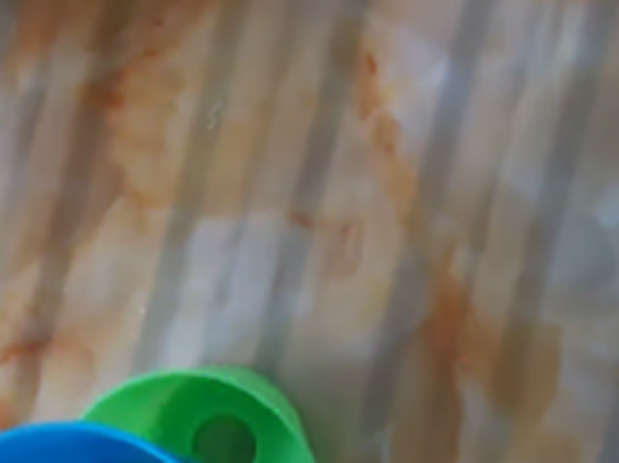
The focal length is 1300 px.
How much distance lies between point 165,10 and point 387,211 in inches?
4.01

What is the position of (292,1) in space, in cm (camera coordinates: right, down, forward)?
(-0.6, -7.8, 43.8)

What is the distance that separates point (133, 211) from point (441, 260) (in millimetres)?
106

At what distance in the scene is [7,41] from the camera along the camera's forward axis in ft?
1.456

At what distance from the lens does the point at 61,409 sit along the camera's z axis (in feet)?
1.456

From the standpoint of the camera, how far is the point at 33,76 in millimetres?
443

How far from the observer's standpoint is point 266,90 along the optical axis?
43.9 cm

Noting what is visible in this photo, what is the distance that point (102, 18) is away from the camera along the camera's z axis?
0.442m

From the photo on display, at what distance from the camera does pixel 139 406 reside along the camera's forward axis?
0.409 meters

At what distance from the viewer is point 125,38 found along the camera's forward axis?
44.1 cm

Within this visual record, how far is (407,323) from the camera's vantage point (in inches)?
17.21

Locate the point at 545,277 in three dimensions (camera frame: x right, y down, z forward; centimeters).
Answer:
(7.8, 1.5, 43.4)

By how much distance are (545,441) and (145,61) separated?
0.608 ft

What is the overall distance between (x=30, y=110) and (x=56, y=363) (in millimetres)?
88

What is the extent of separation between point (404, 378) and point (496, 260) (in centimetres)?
5.0

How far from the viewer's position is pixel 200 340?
441mm

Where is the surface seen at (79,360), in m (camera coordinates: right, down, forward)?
(-0.079, 0.044, 0.444)

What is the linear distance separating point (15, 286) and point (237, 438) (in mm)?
93
